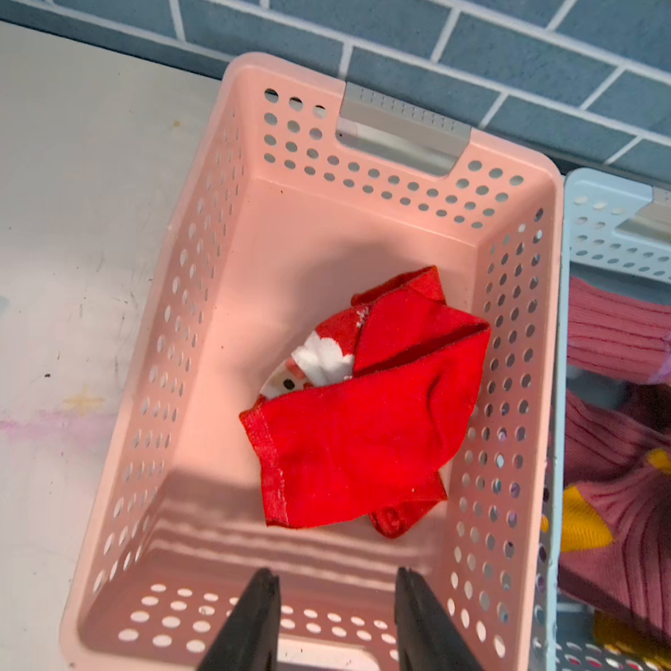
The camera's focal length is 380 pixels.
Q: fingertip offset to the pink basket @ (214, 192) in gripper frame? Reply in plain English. Approximately 2.9 inches left, 2.7 inches up and 7.0 inches forward.
